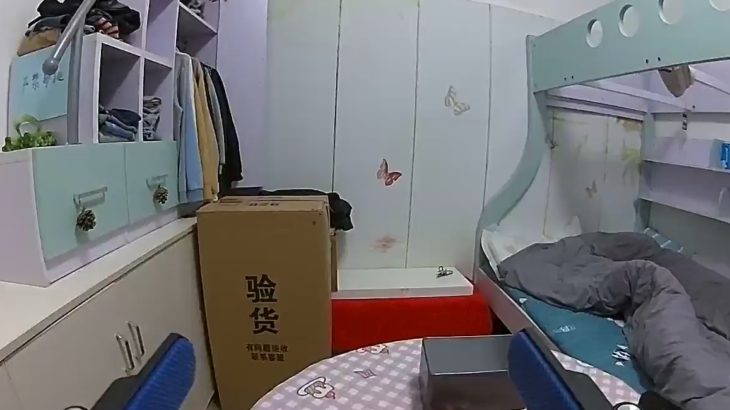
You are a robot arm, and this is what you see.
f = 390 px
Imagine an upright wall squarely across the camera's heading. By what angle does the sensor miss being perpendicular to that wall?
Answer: 81 degrees
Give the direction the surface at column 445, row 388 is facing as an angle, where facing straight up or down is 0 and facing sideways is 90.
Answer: 89 degrees
